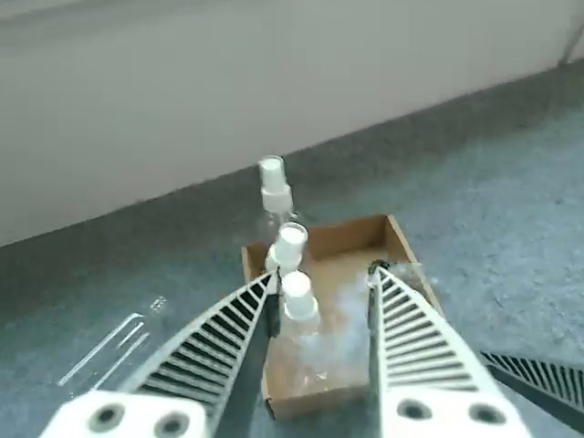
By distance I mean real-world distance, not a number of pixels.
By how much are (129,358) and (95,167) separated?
0.22 meters

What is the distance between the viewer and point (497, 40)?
571 mm

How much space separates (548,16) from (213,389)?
2.304 ft

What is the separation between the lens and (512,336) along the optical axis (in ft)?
1.15

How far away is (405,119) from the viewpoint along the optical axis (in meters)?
0.58

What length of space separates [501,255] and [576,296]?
0.230 ft

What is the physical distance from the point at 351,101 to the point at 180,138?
8.95 inches

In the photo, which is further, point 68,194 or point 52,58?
point 68,194

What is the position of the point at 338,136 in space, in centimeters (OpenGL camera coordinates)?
(6.6, 11.5, -57.2)

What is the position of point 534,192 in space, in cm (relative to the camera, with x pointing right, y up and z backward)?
(27.0, 3.0, -46.0)

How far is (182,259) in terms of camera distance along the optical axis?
453 millimetres

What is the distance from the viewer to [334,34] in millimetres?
478

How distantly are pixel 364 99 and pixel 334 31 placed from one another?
105mm

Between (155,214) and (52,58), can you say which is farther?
(155,214)

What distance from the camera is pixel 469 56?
1.870 feet

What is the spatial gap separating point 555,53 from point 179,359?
744mm

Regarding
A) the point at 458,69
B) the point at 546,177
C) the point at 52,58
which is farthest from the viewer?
the point at 458,69

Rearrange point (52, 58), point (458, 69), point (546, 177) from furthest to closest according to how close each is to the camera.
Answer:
point (458, 69), point (546, 177), point (52, 58)

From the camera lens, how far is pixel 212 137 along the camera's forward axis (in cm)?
50.4

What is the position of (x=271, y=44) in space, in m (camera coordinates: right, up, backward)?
(-0.022, 0.194, -0.458)

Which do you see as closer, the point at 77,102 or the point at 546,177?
the point at 77,102

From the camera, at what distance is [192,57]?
435 mm

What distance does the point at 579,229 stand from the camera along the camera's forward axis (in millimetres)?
419
